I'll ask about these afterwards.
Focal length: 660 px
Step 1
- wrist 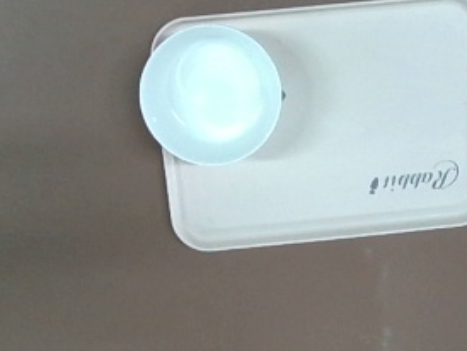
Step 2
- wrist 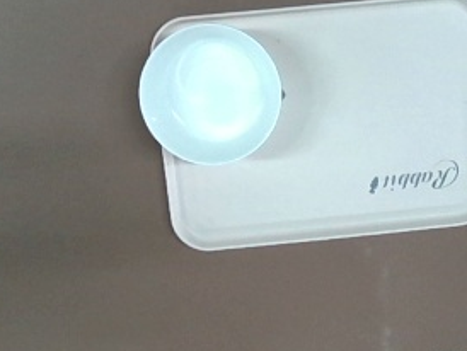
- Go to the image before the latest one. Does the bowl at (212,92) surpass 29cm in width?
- no
